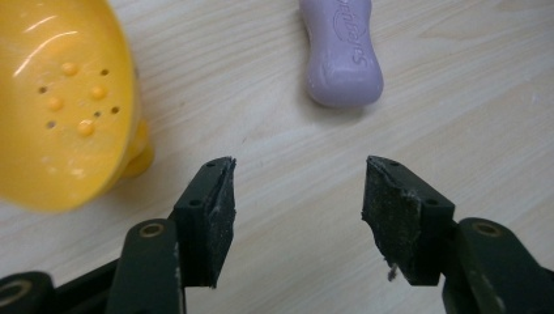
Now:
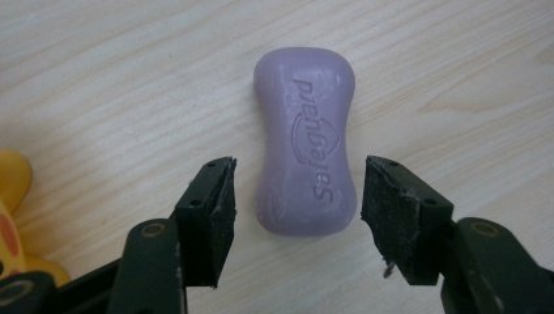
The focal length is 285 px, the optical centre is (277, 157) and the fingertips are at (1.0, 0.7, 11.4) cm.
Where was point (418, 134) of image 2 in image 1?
[420, 52]
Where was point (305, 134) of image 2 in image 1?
[343, 22]
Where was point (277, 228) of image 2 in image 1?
[326, 89]
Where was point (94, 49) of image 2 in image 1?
out of view
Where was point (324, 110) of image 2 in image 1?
[354, 9]
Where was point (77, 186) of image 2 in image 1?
[163, 76]
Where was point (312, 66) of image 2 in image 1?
out of view
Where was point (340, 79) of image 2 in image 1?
out of view
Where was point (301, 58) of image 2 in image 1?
out of view
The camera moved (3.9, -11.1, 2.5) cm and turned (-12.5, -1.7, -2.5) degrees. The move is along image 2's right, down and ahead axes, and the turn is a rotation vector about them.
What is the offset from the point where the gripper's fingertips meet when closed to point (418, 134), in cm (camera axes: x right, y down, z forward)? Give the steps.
Same point in image 1: (420, 52)
Lens distortion: small
Corrected for the turn = (420, 52) rotated by (12.5, 1.7, 2.5) degrees = (454, -21)
Shift in y = -21 - 134 = -155 px
Pixels from centre = -21 - 157 = -178 px
Depth = (focal length * move down - pixels from centre * move ahead) / shift = (285 * (-11.1) - (-178) * 2.5) / (-155) = (-3163.5 - (-445)) / (-155) = -2718.5 / (-155) = 17.5 cm
Right of the camera = (x - centre x) * depth / focal length = (418 - 277) * 17.5 / 285 = 8.7 cm
Down from the camera = (y - centre y) * depth / focal length = (134 - 157) * 17.5 / 285 = -1.4 cm
Offset = (right, down, depth) - fingertips = (8.7, -1.4, 17.5) - (1.0, 0.7, 11.4) = (7.7, -2.1, 6.1) cm
If I closed now, would that point be between the fingertips? no
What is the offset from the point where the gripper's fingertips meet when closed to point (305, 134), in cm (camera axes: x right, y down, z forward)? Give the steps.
Same point in image 1: (343, 22)
Lens distortion: small
Corrected for the turn = (343, 22) rotated by (12.5, 1.7, 2.5) degrees = (370, -62)
Shift in y = -62 - 134 = -196 px
Pixels from centre = -62 - 157 = -219 px
Depth = (focal length * move down - pixels from centre * move ahead) / shift = (285 * (-11.1) - (-219) * 2.5) / (-196) = (-3163.5 - (-547.5)) / (-196) = -2616 / (-196) = 13.3 cm
Right of the camera = (x - centre x) * depth / focal length = (305 - 277) * 13.3 / 285 = 1.3 cm
Down from the camera = (y - centre y) * depth / focal length = (134 - 157) * 13.3 / 285 = -1.1 cm
Offset = (right, down, depth) - fingertips = (1.3, -1.1, 13.3) - (1.0, 0.7, 11.4) = (0.3, -1.8, 1.9) cm
If I closed now, would that point be between the fingertips? no
